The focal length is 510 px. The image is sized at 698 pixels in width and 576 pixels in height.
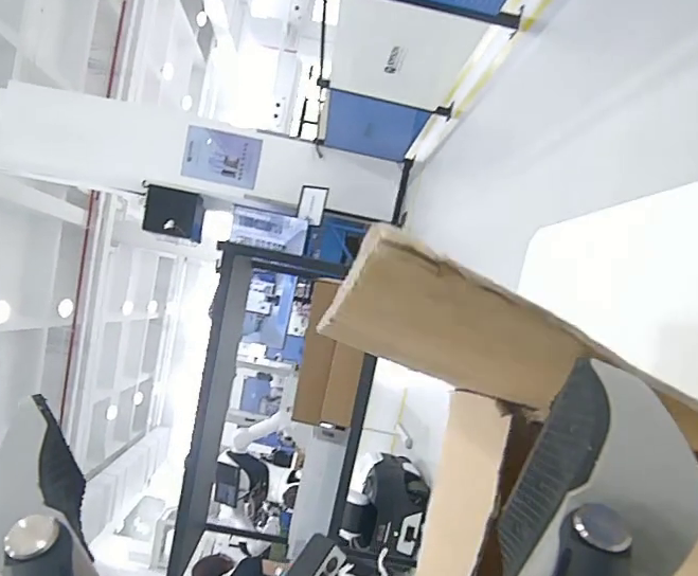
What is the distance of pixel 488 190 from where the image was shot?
284.0 centimetres

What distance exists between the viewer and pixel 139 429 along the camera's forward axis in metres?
5.961

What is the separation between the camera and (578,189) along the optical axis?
1855mm

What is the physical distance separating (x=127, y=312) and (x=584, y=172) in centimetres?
529.0

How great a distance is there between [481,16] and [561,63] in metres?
0.939

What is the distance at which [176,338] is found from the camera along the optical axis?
6090 millimetres

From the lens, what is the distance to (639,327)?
1.480 feet

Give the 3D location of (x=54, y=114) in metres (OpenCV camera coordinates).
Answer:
(-2.240, -1.284, 3.899)

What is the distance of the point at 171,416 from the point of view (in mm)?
6087

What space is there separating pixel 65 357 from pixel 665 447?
235.68 inches

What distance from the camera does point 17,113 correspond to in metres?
3.852

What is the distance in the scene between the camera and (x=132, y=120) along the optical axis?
13.103 ft

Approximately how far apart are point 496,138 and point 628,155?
1.350 m

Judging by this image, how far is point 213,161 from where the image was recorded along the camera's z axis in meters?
4.092

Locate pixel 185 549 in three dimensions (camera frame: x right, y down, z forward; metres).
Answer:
(-0.340, 0.548, 1.000)

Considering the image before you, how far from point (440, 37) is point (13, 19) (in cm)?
332.3

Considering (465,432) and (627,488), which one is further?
(465,432)

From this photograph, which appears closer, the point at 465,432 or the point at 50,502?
the point at 50,502

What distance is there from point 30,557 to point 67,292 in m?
5.848

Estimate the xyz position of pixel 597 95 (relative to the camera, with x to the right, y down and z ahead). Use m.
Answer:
(0.869, -0.660, 1.886)
